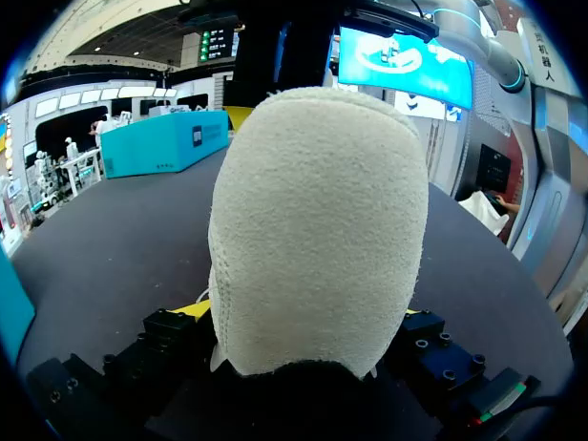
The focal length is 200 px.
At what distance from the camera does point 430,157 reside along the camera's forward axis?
117.83 inches

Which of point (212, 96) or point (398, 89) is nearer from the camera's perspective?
point (398, 89)

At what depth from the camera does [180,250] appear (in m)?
0.174

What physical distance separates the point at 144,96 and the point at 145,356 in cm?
668.7

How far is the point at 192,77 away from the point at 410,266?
251.07 inches

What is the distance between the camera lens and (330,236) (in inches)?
1.80

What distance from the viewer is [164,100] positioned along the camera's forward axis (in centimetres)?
421.9

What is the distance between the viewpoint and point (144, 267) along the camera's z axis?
5.74 inches

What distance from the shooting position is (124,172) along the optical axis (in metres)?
0.391

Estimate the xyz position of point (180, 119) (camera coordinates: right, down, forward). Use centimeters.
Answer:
(-25.4, -22.8, 36.2)

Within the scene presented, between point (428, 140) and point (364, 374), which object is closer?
point (364, 374)

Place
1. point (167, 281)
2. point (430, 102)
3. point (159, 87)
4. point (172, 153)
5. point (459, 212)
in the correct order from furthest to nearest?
point (159, 87), point (430, 102), point (172, 153), point (459, 212), point (167, 281)

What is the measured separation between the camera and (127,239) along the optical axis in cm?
17.9

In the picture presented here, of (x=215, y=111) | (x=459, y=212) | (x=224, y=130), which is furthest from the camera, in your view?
(x=224, y=130)

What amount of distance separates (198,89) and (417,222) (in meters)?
6.185

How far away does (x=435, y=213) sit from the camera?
11.39 inches

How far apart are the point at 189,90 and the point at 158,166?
5859mm

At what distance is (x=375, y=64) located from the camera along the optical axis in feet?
3.484

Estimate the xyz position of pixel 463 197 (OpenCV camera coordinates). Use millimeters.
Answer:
(1636, -239, 1436)

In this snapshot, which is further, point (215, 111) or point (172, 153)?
point (215, 111)

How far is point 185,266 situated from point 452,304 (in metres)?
0.239

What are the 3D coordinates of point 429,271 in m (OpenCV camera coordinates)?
(0.135, 0.050, 0.164)

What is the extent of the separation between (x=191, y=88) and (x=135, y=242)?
6.141 metres
